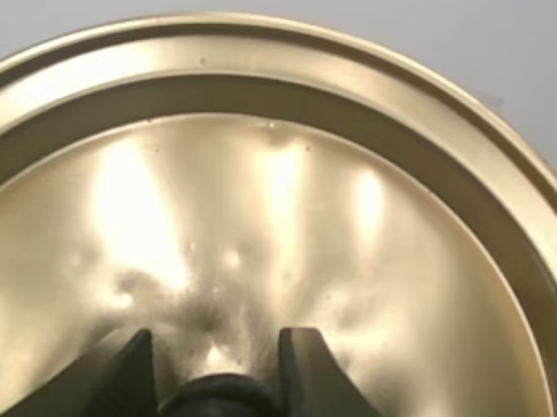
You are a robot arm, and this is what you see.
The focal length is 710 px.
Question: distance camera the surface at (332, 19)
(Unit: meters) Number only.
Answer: 0.408

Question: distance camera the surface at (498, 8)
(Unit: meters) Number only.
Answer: 0.413

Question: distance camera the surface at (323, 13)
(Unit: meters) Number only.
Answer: 0.408

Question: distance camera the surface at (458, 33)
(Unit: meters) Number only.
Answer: 0.411

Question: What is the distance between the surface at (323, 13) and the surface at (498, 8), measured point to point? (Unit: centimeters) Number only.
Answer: 10.4

